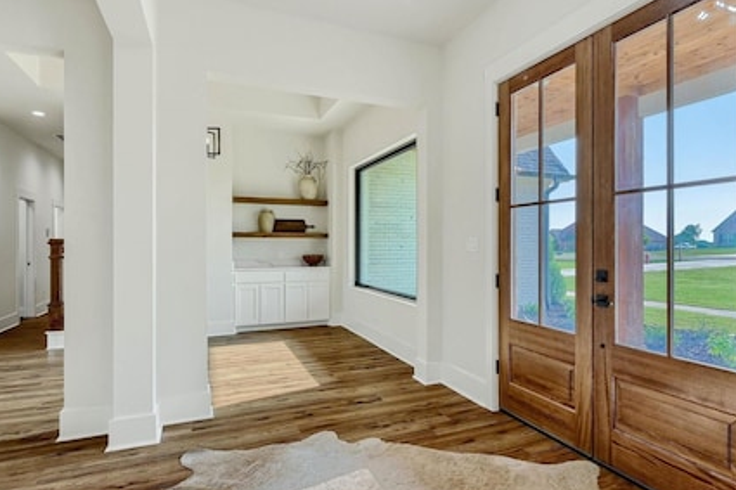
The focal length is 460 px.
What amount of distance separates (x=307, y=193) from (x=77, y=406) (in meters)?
4.26

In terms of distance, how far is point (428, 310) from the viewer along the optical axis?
3.92 metres

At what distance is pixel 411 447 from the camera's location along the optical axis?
8.73ft

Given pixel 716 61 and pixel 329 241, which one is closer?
pixel 716 61

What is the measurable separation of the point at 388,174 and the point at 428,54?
1.91 metres

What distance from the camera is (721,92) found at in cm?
176

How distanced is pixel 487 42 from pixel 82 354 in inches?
133

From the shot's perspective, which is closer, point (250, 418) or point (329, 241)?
point (250, 418)

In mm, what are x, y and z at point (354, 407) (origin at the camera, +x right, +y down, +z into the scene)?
(-75, 1164, 3357)

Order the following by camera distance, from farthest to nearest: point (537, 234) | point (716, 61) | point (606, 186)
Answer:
point (537, 234) → point (606, 186) → point (716, 61)

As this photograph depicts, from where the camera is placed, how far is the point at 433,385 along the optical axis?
3.84 m

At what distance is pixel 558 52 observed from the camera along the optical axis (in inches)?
105

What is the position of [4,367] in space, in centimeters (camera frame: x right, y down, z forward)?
(-338, 116, 486)

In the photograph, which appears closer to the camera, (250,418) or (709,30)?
(709,30)

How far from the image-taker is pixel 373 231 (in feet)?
20.0

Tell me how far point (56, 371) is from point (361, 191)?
3753 millimetres

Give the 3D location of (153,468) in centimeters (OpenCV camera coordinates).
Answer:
(-110, 117, 260)

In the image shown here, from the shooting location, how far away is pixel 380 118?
5.32 m

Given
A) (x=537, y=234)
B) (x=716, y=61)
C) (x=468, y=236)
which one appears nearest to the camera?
(x=716, y=61)

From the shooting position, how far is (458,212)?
12.1 ft

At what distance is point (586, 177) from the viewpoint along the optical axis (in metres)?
2.40

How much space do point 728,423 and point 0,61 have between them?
6.09 m

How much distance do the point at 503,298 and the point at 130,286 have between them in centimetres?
236
